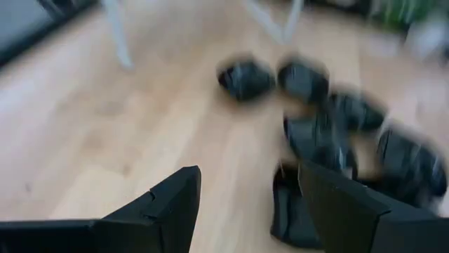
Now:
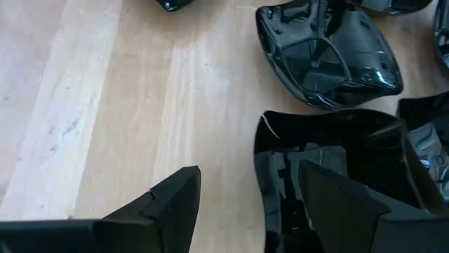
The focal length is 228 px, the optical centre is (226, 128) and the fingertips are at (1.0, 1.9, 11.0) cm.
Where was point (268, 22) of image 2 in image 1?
[290, 123]
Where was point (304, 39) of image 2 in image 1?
[307, 136]
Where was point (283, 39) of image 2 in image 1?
[296, 133]
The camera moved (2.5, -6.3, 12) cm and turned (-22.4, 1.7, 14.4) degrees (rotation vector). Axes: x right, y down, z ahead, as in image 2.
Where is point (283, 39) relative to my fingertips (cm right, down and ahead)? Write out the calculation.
Match in image 1: (296, 133)
Lens distortion: small, but the parallax is too slight for a reliable depth
Depth by eye ≈ 16.0 cm
Right of the camera = (x - centre x) × depth / focal length = (283 - 226) × 16.0 / 228 = 4.0 cm
Down from the camera = (y - centre y) × depth / focal length = (39 - 128) × 16.0 / 228 = -6.2 cm
Offset = (right, down, depth) - fingertips = (4.0, -6.2, 16.0) - (1.0, 1.9, 11.0) = (3.0, -8.1, 5.0) cm
Would the fingertips close on that exact spot? no
